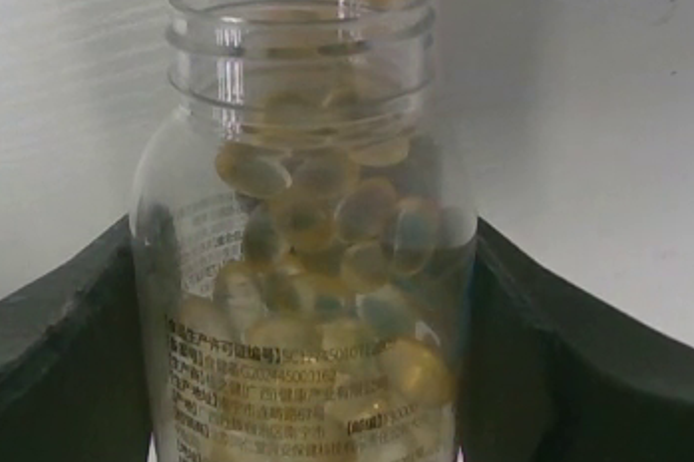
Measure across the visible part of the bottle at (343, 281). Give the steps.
True size ≈ 4.7 cm
Opposite edges: (138, 281), (468, 281)
Apparent size = 468 - 138 = 330 px
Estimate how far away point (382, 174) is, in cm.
9.9
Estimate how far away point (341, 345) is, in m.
0.10
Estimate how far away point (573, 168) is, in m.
0.17
